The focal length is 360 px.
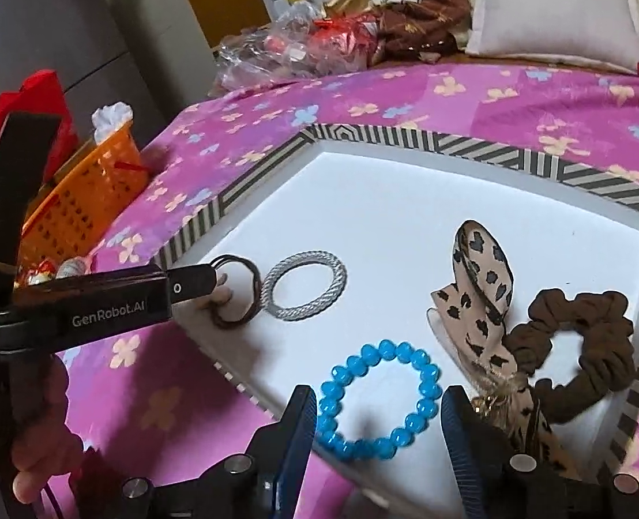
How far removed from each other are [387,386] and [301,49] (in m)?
0.88

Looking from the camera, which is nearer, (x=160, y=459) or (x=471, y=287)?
(x=471, y=287)

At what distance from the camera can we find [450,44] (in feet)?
2.16

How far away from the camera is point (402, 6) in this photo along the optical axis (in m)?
0.65

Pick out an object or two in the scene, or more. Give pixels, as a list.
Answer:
- blue bead bracelet (378,398)

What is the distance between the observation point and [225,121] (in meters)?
0.64

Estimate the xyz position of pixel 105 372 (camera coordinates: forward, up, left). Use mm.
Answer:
(265, -92, 196)

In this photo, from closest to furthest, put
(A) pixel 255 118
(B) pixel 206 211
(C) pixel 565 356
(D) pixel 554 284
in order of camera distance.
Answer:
(C) pixel 565 356
(D) pixel 554 284
(B) pixel 206 211
(A) pixel 255 118

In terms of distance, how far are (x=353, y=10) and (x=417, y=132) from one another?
777mm

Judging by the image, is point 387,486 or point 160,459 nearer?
point 387,486

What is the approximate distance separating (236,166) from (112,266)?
0.20 m

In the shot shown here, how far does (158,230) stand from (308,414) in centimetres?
34.6

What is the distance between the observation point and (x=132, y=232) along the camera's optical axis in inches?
17.61

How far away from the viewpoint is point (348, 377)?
173 mm

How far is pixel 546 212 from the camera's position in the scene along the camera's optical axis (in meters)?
0.21

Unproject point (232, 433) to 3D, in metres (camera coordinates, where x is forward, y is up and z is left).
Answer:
(0.181, -0.097, 0.052)

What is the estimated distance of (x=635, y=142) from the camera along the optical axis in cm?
23.5

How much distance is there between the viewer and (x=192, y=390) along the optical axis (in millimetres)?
215
